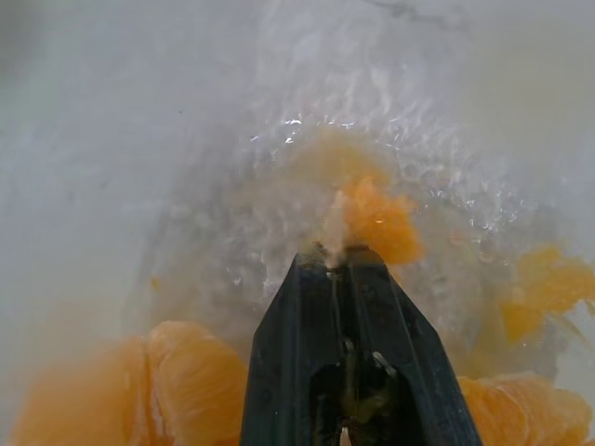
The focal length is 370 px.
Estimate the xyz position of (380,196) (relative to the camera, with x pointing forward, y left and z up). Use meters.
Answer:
(0.112, -0.026, 0.008)

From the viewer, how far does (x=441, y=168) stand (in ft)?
0.44

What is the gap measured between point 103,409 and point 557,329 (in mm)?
139

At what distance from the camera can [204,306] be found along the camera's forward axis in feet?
0.38

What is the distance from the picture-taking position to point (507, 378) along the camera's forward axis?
94 mm

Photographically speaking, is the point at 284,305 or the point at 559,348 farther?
the point at 559,348

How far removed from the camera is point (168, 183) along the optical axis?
12.1 cm

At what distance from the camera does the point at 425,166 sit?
13.3 cm

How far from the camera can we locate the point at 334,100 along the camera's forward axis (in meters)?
0.13

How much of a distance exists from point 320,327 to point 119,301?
75mm

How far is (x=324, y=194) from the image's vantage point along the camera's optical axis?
12.4cm

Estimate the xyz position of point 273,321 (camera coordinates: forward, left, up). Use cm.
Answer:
(7.0, 0.4, -1.9)

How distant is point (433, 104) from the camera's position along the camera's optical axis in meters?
0.14

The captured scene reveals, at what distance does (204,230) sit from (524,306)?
0.11 m

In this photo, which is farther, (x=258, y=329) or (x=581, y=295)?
(x=581, y=295)

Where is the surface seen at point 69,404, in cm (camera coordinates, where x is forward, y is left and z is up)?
(7.8, 4.8, -3.9)

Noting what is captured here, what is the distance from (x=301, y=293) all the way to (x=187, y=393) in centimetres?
3.3

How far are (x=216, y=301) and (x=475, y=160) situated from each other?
0.11m

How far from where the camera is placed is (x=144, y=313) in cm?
11.3

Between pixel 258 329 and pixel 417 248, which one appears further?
pixel 417 248

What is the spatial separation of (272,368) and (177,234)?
70 mm
